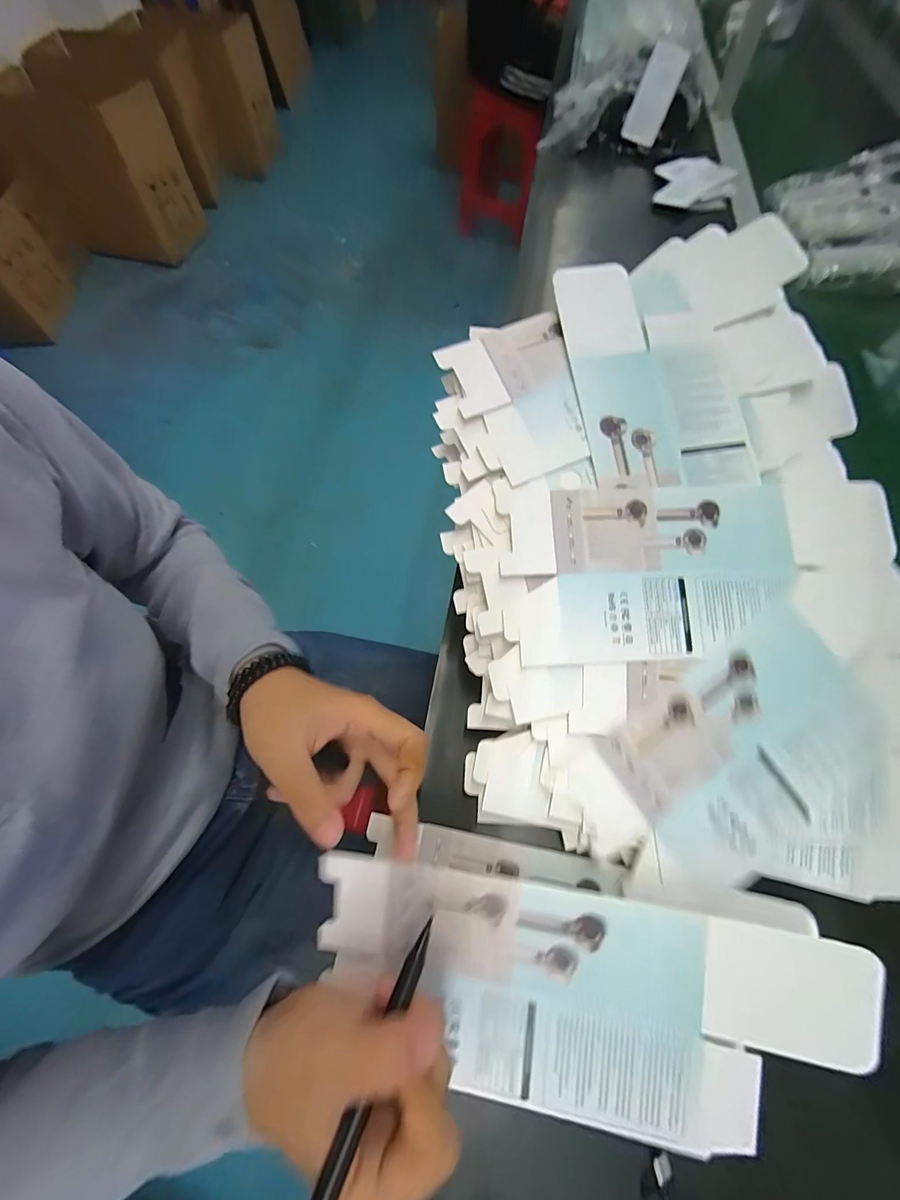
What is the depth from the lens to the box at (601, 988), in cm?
21.1
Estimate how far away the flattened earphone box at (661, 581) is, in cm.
26.9
